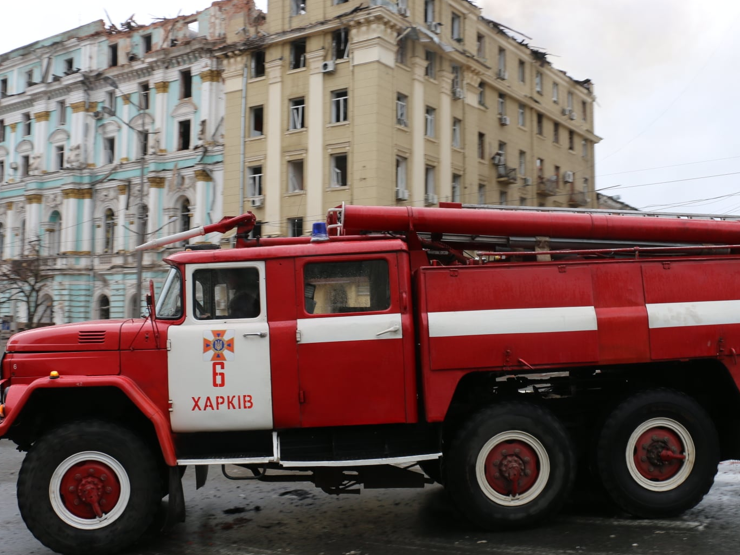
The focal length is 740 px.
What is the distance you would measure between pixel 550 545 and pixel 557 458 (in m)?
0.74

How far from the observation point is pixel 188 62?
124 ft

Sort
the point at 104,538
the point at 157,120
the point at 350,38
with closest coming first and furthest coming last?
1. the point at 104,538
2. the point at 350,38
3. the point at 157,120

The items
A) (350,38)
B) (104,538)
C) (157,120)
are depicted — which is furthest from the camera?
(157,120)

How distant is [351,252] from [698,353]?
3.19 meters

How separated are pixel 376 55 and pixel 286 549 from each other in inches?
1113

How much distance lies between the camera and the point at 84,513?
19.9ft

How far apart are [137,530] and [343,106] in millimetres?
28605

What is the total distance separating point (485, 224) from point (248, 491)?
415cm

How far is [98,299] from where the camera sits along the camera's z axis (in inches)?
1616

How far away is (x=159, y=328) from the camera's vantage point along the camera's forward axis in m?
6.32

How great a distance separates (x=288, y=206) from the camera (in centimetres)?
3402

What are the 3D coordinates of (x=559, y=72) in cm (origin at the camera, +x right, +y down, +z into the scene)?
(1199, -1297, 4712)

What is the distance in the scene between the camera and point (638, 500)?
6.52m

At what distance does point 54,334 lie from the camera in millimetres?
6280

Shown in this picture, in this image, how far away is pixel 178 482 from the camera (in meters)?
6.31

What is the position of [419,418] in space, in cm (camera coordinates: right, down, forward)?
(42, 122, 641)

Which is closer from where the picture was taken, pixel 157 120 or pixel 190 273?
pixel 190 273

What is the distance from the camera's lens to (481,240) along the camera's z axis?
6.94 meters

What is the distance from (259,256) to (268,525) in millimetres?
2535

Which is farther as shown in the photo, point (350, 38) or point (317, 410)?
point (350, 38)

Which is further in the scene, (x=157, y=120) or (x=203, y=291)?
(x=157, y=120)

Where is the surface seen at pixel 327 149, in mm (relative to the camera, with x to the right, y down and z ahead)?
(-1864, -5681, 33005)
